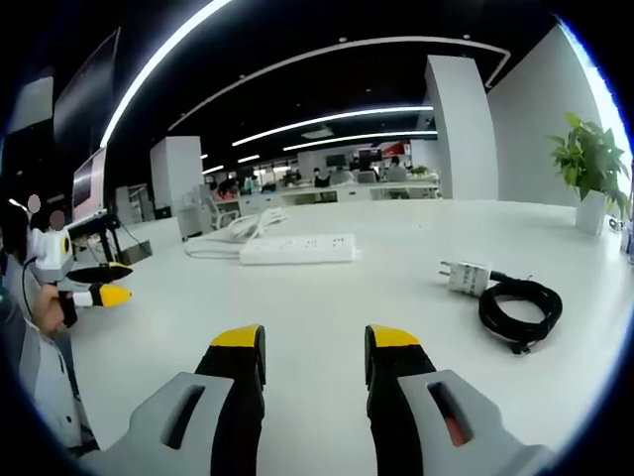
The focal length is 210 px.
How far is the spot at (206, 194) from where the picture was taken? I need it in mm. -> 3514
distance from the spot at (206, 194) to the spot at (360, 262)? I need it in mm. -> 3921
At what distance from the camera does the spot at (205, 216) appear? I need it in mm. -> 3329
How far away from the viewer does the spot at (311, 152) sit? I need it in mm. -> 5294
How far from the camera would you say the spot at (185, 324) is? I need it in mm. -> 200
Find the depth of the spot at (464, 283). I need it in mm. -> 179
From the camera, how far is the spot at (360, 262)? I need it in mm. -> 320
